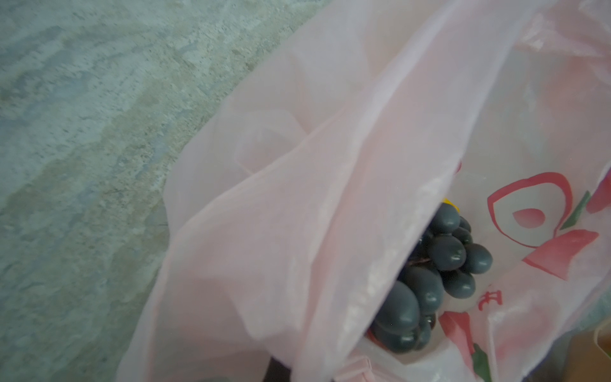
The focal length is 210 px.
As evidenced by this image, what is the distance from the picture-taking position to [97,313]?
9.5cm

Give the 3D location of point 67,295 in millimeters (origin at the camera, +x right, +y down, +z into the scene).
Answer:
(-102, 41, 93)

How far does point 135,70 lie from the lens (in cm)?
12.9

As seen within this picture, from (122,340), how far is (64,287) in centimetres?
3.3

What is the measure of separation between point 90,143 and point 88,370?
9.8cm

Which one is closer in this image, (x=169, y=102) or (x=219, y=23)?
(x=169, y=102)

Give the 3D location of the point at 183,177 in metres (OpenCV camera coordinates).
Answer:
(-0.068, -0.010, 0.124)

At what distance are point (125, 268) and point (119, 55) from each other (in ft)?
0.38

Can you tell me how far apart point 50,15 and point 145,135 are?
7.8 cm

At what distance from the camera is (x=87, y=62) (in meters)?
0.12

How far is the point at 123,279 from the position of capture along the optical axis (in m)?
0.10

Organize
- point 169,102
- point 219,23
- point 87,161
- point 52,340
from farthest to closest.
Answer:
1. point 219,23
2. point 169,102
3. point 87,161
4. point 52,340

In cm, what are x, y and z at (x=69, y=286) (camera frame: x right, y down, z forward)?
(-10.2, 3.8, 9.4)

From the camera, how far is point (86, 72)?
0.12 metres

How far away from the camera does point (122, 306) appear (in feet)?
0.33

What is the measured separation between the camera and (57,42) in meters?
0.12

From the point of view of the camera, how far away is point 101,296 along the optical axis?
97 mm

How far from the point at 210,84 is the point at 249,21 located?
7.2cm

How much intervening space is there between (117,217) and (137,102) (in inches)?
2.48

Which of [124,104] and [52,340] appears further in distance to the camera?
[124,104]

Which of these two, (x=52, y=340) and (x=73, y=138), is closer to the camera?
(x=52, y=340)

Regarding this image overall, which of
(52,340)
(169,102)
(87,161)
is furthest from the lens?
(169,102)

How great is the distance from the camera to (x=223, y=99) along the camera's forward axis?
0.15 meters
